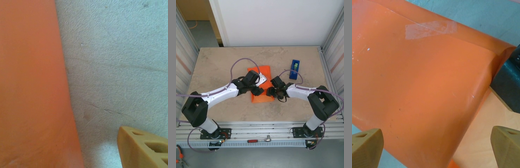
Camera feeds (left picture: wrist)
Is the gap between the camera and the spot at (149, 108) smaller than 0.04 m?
no
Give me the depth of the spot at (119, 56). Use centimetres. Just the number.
8.8
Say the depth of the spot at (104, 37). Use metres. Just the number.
0.089
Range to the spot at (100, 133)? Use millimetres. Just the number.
100
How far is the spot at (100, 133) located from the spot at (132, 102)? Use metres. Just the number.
0.032
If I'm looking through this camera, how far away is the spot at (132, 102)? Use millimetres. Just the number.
91
